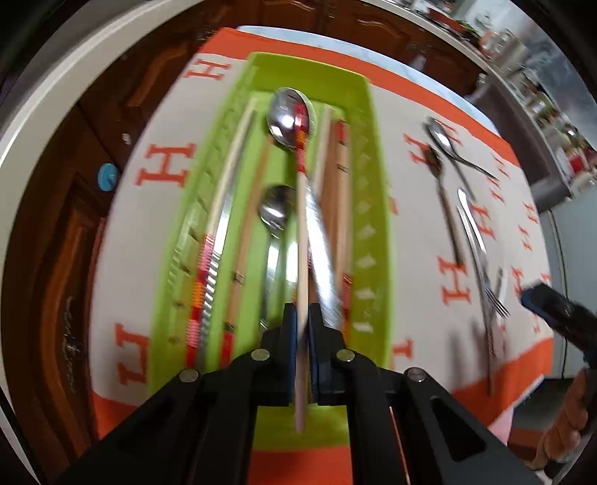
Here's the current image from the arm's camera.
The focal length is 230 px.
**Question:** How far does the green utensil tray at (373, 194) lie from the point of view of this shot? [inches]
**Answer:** 6

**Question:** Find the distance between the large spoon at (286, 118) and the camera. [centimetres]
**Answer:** 17

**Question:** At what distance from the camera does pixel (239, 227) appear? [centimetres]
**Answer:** 15

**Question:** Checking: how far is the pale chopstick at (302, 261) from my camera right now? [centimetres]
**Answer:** 14

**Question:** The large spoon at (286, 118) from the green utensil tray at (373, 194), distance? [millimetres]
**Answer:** 96

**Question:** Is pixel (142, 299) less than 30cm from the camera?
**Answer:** yes

